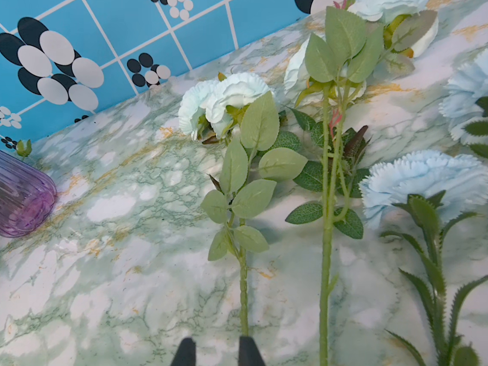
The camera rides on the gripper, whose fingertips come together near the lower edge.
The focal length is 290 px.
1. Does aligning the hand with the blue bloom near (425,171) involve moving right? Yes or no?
yes
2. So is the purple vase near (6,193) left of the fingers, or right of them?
left
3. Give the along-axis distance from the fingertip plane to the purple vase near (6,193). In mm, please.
295 mm
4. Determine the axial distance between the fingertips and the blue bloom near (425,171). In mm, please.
98 mm
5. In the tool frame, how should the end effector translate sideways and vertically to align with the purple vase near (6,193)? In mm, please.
left 290 mm, down 96 mm
